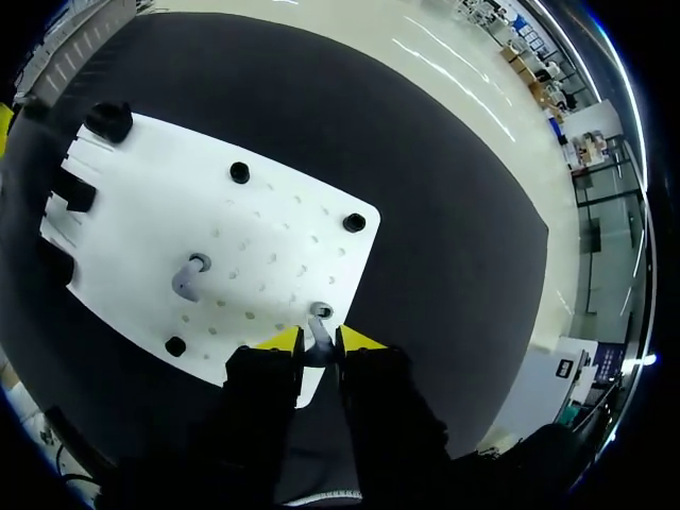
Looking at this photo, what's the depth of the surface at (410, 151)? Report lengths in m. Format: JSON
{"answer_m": 0.181}
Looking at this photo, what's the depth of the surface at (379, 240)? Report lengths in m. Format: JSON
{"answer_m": 0.164}
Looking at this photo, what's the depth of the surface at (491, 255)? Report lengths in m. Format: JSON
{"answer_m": 0.208}
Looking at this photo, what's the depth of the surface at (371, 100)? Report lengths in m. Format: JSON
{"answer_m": 0.174}
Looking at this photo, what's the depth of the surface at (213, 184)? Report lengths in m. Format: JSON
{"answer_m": 0.128}
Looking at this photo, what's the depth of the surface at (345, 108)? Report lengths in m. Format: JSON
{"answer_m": 0.165}
